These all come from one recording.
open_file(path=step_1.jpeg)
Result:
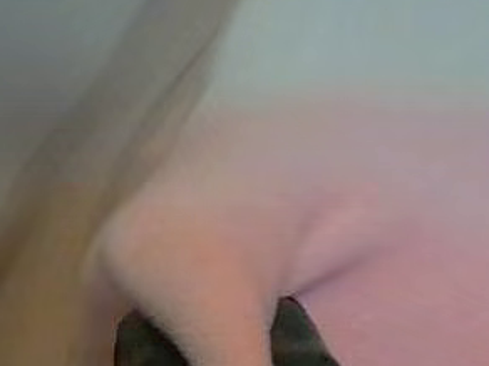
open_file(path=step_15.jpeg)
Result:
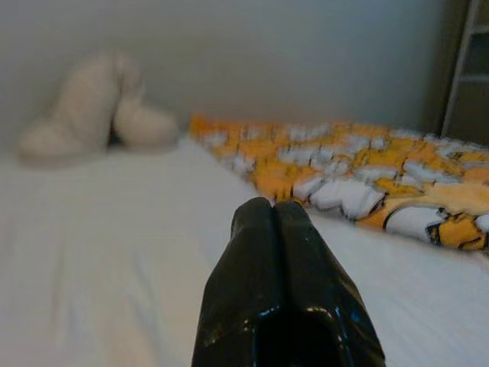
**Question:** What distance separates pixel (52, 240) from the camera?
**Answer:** 0.487 m

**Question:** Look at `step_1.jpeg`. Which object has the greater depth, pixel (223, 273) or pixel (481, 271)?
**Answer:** pixel (481, 271)

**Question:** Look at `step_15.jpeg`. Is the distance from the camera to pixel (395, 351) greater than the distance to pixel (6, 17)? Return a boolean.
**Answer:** false

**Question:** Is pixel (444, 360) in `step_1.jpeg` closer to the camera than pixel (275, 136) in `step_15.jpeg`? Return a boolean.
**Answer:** true

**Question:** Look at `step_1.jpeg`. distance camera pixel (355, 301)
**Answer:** 0.110 m

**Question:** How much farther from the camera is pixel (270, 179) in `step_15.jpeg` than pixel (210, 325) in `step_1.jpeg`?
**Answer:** 0.614 m

